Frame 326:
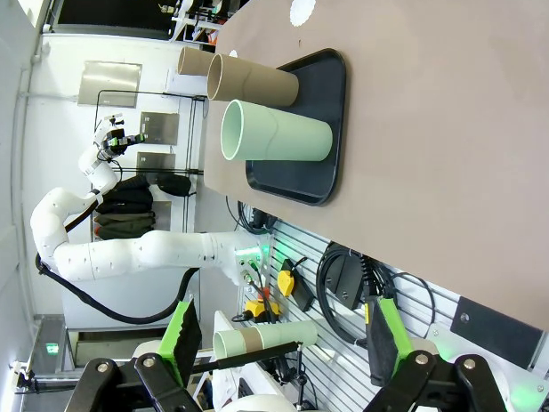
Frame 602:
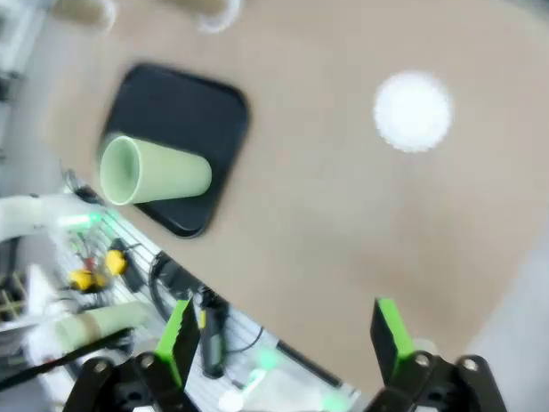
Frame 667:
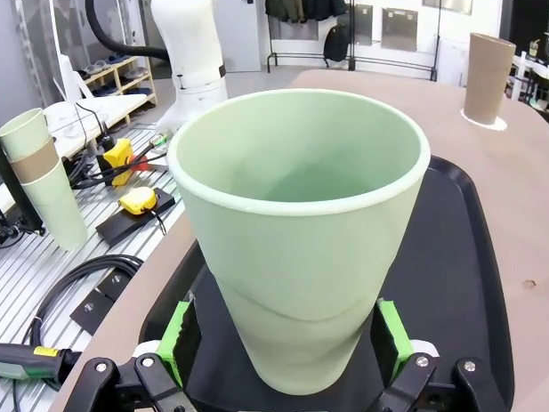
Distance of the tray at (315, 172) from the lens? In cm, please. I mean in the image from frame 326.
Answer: Estimated at 54.0 cm.
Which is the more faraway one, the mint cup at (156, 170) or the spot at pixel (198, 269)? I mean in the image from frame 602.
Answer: The farther one is the spot at pixel (198, 269).
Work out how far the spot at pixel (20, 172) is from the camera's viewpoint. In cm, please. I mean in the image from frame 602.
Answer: The depth is 264.3 cm.
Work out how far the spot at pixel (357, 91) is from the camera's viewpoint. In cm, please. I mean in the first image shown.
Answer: Maybe 44.4 cm.
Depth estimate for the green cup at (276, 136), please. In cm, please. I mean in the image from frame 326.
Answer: That's 44.5 cm.
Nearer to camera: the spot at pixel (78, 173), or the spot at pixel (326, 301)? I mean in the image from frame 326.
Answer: It looks like the spot at pixel (326, 301) is nearer.
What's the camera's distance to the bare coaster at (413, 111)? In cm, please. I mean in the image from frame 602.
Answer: Estimated at 37.2 cm.
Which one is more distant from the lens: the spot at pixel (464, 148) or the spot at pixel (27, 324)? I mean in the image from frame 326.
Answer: The spot at pixel (27, 324) is further away.
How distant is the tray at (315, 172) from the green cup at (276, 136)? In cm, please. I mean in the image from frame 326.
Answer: It comes to 12.3 cm.
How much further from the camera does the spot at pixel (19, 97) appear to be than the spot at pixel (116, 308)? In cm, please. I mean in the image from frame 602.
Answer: About 199.7 cm further away.
